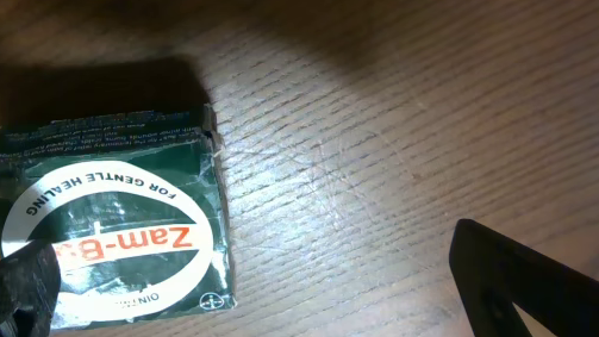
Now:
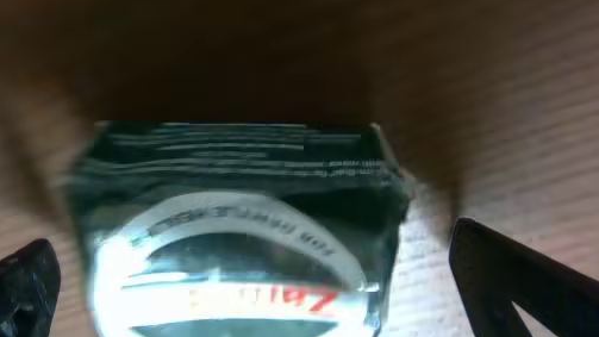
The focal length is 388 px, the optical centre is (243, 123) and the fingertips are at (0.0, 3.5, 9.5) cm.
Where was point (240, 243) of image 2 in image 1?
[109, 199]
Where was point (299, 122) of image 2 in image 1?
[149, 109]
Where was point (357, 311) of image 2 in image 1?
[207, 239]
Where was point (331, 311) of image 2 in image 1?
[190, 241]
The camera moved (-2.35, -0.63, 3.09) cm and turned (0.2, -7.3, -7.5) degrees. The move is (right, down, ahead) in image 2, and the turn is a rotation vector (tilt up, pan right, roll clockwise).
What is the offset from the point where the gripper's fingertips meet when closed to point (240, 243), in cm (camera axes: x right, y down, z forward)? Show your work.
Same point in image 1: (109, 199)
Lens distortion: small
Without the rotation = (109, 199) rotated by (-0.2, 7.3, 7.5) degrees = (154, 183)
Parallax in x = 154 − 240 = -86 px
Pixels from centre = 154 − 243 = -89 px
Depth = (focal length × move right − pixels from centre × move ahead) / parallax = (388 × (-2.35) − (-89) × 3.09) / (-86) = (-911.8 − (-275.01)) / (-86) = -636.79 / (-86) = 7.4 cm
Right of the camera = (x − centre x) × depth / focal length = (240 − 243) × 7.4 / 388 = -0.1 cm
Down from the camera = (y − centre y) × depth / focal length = (243 − 123) × 7.4 / 388 = 2.3 cm
Offset = (right, down, depth) − fingertips = (-0.1, 2.3, 7.4) − (0.0, 3.5, 9.5) = (-0.1, -1.2, -2.1) cm
Is that point where the fingertips would close? no
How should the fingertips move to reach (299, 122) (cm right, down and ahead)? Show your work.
Same point in image 1: (149, 109)
Lens distortion: small
Without the rotation = (149, 109) rotated by (-0.2, 7.3, 7.5) degrees = (202, 102)
Parallax in x = 202 − 299 = -97 px
Pixels from centre = 202 − 243 = -41 px
Depth = (focal length × move right − pixels from centre × move ahead) / parallax = (388 × (-2.35) − (-41) × 3.09) / (-97) = (-911.8 − (-126.69)) / (-97) = -785.11 / (-97) = 8.1 cm
Right of the camera = (x − centre x) × depth / focal length = (299 − 243) × 8.1 / 388 = 1.2 cm
Down from the camera = (y − centre y) × depth / focal length = (122 − 123) × 8.1 / 388 = 0.0 cm
Offset = (right, down, depth) − fingertips = (1.2, 0.0, 8.1) − (0.0, 3.5, 9.5) = (1.2, -3.5, -1.4) cm
Is that point where the fingertips would close? no
